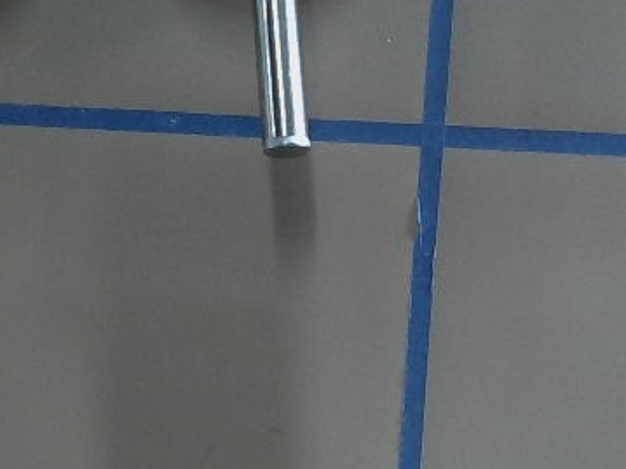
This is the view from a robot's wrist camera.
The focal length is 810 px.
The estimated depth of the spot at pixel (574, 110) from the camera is 36.3 centimetres.
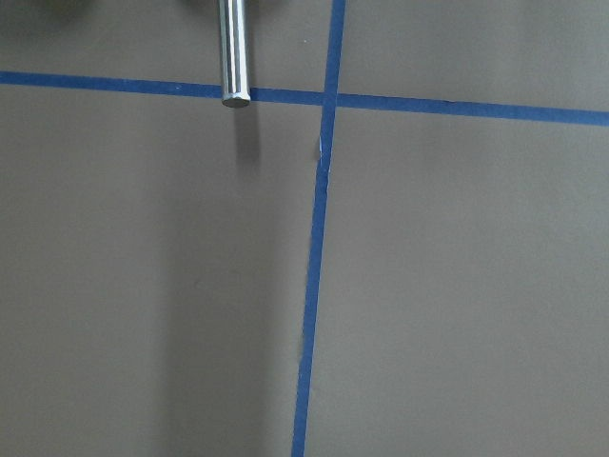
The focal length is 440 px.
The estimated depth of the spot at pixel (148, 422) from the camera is 36.2 centimetres.
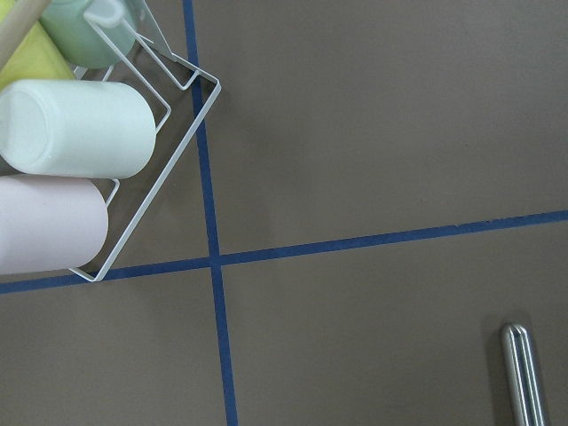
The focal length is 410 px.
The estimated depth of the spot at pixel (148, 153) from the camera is 31.6 centimetres.
